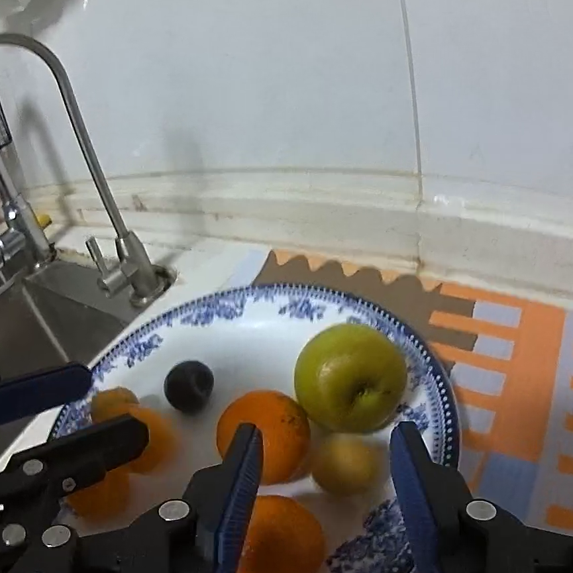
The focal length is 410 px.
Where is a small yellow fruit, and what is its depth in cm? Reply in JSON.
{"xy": [347, 464], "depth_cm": 15.2}
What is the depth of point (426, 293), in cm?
25.0
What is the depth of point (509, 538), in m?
0.067
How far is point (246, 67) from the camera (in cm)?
25.5
